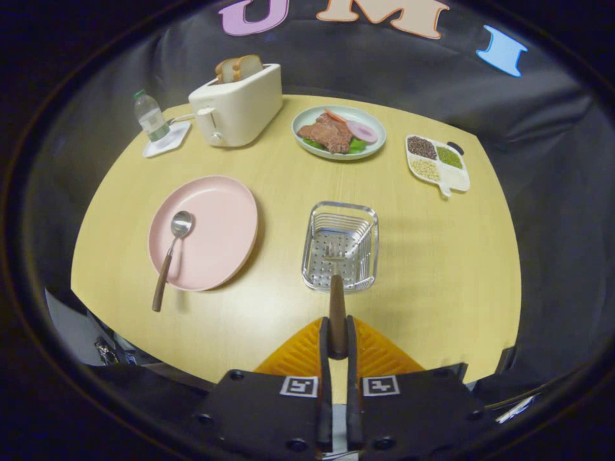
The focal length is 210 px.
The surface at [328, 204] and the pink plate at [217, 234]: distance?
20.1 centimetres.
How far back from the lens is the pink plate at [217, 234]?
32.3 centimetres.
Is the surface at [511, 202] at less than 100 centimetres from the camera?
Yes.
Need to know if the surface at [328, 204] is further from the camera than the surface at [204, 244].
No.
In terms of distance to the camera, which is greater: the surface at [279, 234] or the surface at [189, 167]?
The surface at [189, 167].
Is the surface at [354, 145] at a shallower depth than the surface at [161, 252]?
No.
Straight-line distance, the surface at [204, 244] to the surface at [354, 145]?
34.0 centimetres.
